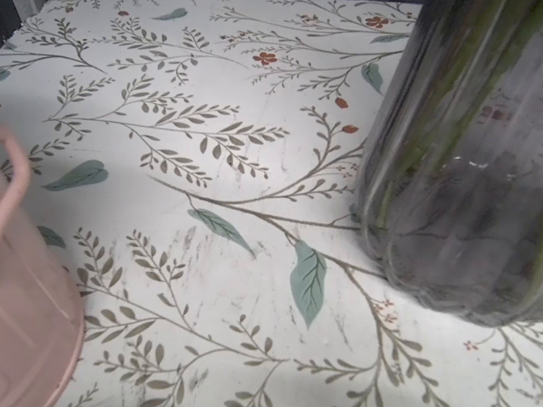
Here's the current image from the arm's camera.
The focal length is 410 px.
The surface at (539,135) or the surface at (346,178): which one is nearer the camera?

The surface at (539,135)

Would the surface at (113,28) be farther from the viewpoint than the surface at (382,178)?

Yes

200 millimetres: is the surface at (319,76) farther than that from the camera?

Yes

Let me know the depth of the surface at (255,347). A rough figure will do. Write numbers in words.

One hundred fifty-three millimetres

